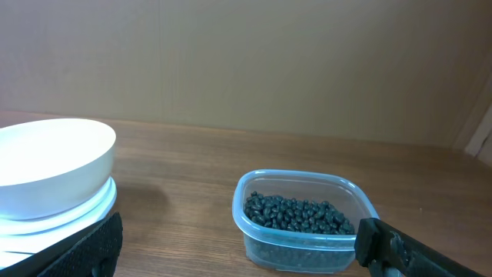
The gripper is lined up with the white scale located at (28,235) once it moves 23.9 cm left and 14.0 cm down.
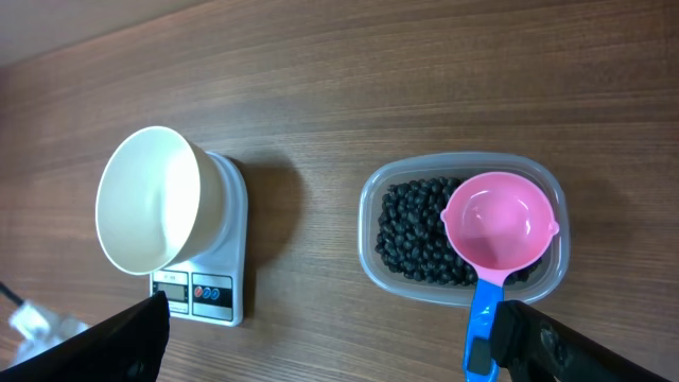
The gripper is lined up with the blue handle once it moves 10.6 cm right and 12.0 cm down.
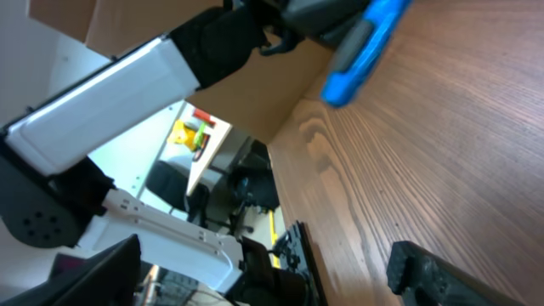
The gripper is lined up with the blue handle once it moves 3.7 cm right and 4.7 cm up.
